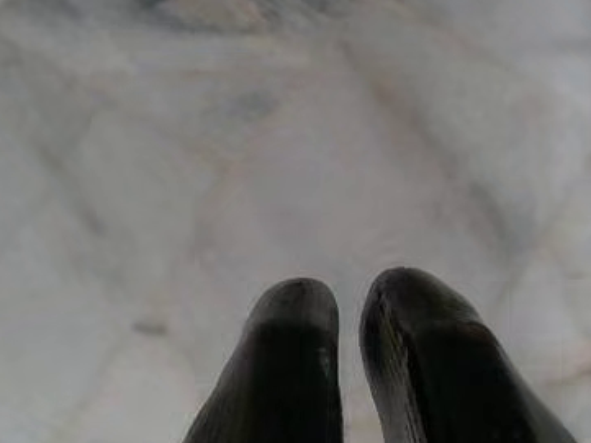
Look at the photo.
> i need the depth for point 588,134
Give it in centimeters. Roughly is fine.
72
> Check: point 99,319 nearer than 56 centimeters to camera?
No
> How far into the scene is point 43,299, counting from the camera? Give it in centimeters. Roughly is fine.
73
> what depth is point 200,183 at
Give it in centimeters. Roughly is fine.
74
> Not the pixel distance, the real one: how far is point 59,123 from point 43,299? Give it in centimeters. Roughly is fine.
21
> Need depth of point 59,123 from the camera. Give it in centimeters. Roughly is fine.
80
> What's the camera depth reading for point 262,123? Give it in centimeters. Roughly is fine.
74
